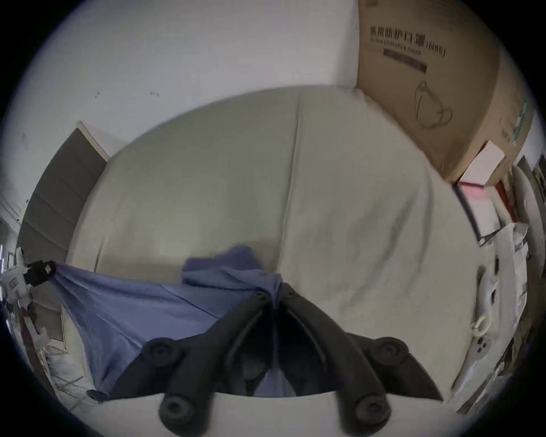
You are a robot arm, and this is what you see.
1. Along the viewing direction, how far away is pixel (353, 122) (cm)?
34.1 centimetres
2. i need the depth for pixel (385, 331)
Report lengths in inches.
5.7 inches
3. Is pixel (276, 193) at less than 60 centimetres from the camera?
yes
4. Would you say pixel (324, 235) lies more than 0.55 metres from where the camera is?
no
